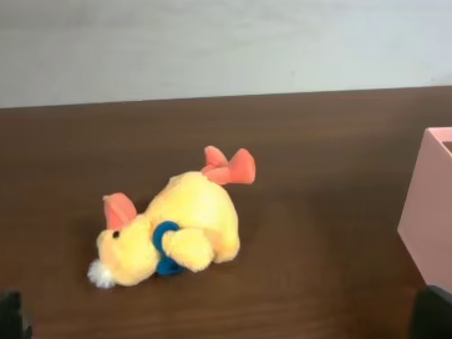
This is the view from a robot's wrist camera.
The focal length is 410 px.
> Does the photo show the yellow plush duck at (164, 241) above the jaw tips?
yes
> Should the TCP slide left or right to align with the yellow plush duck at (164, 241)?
left
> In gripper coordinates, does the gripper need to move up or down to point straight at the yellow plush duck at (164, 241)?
down
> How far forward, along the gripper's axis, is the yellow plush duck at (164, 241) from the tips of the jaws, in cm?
17.2 cm
